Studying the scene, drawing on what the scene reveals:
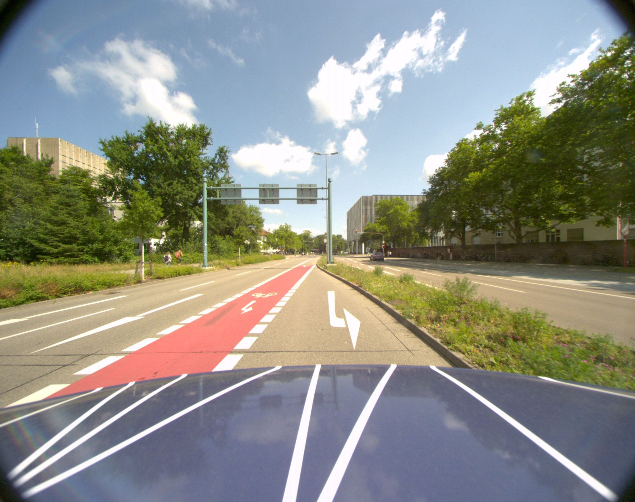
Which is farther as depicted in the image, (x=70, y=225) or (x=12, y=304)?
(x=70, y=225)

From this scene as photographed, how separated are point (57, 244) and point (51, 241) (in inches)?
17.1

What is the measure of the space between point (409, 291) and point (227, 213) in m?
33.3

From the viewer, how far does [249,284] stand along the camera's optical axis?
11.7 meters

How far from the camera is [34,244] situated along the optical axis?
1702cm

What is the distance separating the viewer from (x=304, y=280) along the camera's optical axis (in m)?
12.8

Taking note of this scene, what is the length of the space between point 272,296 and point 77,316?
557 centimetres

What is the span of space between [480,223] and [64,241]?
44.7 m

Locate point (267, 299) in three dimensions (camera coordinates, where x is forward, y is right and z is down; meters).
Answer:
(7.96, -1.83, 1.64)

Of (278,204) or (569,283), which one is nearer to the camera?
(569,283)

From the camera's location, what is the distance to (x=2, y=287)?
6958 millimetres

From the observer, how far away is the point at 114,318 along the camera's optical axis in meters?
6.14

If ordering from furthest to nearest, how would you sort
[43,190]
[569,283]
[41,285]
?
[43,190] → [569,283] → [41,285]

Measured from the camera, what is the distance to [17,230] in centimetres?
1818

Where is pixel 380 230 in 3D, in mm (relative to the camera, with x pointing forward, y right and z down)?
(52909, 14610, -5490)

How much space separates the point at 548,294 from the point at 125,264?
1135 inches

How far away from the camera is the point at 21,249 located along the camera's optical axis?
59.0ft

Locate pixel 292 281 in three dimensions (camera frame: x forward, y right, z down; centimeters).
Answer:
(1230, -146, 155)

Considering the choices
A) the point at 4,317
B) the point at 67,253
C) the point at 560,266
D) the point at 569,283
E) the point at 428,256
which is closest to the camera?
the point at 4,317

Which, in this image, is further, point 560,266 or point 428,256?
point 428,256

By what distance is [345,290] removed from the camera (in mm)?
8895

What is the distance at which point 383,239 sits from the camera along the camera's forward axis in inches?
2167

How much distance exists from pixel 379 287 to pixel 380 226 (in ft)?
163
